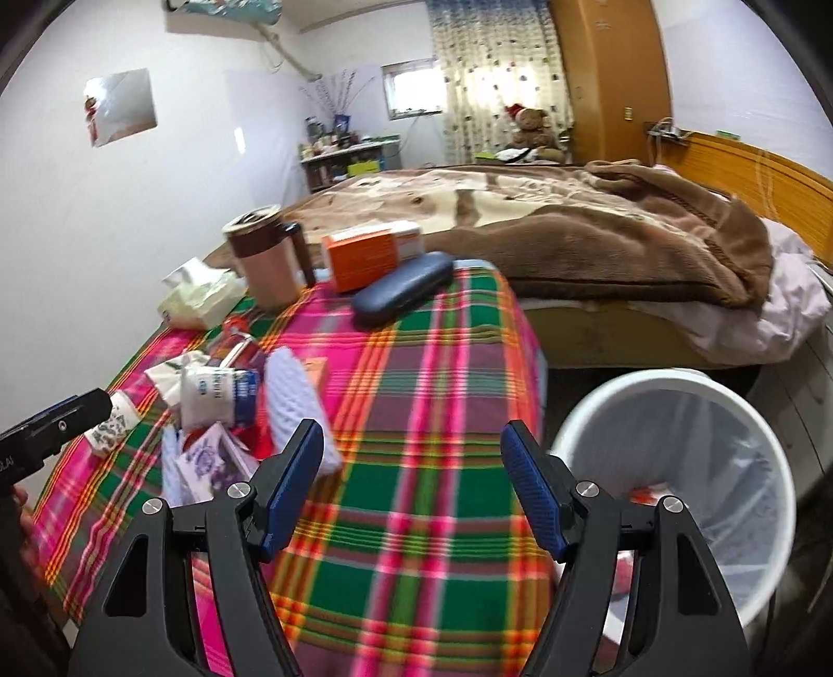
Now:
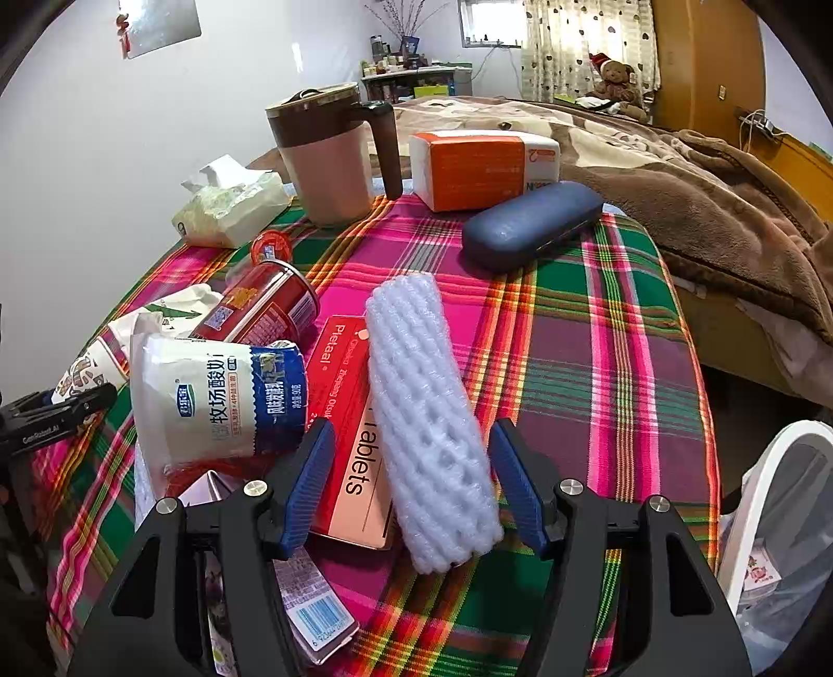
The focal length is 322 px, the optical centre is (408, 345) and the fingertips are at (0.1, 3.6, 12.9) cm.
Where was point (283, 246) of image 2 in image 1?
[243, 325]
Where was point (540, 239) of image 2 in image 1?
[400, 300]
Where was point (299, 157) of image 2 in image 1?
[248, 265]
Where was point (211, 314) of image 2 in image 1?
[208, 364]
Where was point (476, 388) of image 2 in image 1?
[348, 389]
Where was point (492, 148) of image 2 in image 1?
[370, 242]
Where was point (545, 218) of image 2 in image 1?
[404, 285]
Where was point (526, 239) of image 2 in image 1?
[389, 302]
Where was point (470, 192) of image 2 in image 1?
[361, 275]
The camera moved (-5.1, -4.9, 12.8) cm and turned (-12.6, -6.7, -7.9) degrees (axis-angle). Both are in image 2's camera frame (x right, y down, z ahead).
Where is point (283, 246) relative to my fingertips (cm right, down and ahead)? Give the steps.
In image 1: (243, 325)
Lens distortion: too large to triangulate
Depth ≈ 23.4 cm
Right of the camera ≈ -10.0 cm
Down from the camera ≈ -7.9 cm
Offset = (right, down, depth) − fingertips = (-10.0, -7.9, 23.4) − (0.1, 3.6, 12.9) = (-10.1, -11.5, 10.5) cm
Would closing now pinch that exact spot? no
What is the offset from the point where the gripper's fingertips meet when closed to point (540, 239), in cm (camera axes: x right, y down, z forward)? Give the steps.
In image 1: (400, 300)
Lens distortion: too large to triangulate
Depth ≈ 20.6 cm
Right of the camera ≈ 9.3 cm
Down from the camera ≈ -7.5 cm
Offset = (right, down, depth) − fingertips = (9.3, -7.5, 20.6) − (0.1, 3.6, 12.9) = (9.2, -11.1, 7.7) cm
Would closing now pinch that exact spot? no
